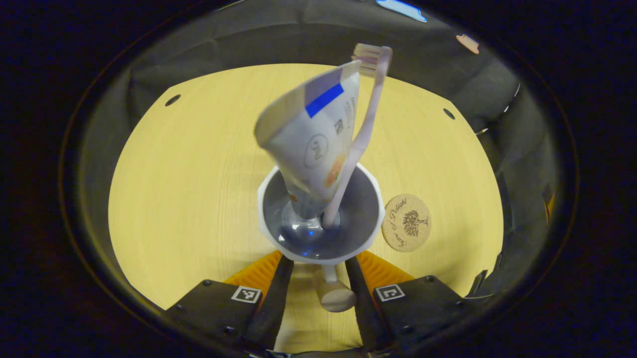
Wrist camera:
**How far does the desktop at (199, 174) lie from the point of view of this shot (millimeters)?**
About 202 mm

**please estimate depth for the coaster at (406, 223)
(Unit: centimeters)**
About 21.3 cm

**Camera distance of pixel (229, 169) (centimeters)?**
About 21.2 cm

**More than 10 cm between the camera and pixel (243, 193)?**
Yes

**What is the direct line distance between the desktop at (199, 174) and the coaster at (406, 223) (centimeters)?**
About 33.7 cm

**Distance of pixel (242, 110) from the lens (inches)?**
About 10.2 in

